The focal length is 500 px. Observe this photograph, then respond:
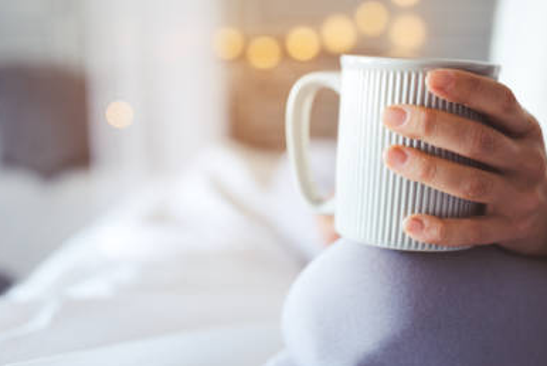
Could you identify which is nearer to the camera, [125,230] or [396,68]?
[396,68]

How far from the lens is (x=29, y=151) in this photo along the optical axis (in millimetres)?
2176

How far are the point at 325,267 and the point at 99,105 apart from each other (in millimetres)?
1862

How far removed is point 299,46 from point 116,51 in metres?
1.10

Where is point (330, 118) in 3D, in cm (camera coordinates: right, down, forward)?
(28, -32, 251)

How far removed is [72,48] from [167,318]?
2.84 m

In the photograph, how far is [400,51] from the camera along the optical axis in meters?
2.76

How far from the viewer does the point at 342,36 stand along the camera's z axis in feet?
9.24

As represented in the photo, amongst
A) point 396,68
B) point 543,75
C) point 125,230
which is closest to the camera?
point 396,68

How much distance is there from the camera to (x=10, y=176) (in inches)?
82.6

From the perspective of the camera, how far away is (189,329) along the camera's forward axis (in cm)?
52

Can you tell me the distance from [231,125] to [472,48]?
4.67 ft

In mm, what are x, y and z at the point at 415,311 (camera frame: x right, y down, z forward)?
(101, 92, 368)

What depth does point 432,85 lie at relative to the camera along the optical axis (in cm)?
32

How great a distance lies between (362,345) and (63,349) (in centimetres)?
26

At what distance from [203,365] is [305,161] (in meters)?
0.20

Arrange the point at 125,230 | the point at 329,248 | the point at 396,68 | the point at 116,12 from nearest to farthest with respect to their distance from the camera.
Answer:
1. the point at 396,68
2. the point at 329,248
3. the point at 125,230
4. the point at 116,12

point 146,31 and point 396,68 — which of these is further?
point 146,31

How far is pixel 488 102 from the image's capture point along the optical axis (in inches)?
13.3

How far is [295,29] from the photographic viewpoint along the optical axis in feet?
9.27

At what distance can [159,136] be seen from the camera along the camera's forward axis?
2.08 m

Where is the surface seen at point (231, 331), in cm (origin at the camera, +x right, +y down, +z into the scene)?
(-4, 15, 50)

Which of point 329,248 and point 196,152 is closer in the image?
point 329,248
